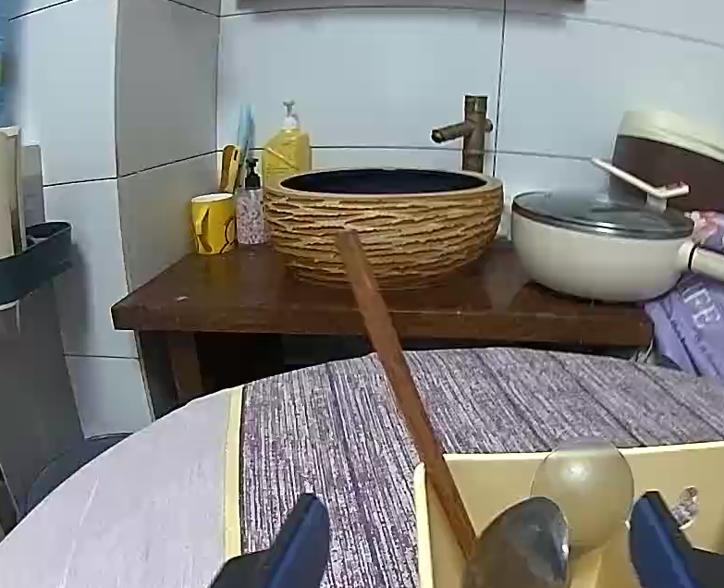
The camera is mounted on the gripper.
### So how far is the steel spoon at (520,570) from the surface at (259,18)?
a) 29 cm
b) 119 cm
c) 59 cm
b) 119 cm

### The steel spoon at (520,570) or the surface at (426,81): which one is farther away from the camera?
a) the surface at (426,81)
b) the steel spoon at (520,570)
a) the surface at (426,81)

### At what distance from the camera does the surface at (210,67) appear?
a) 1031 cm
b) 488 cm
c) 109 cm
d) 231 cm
c) 109 cm

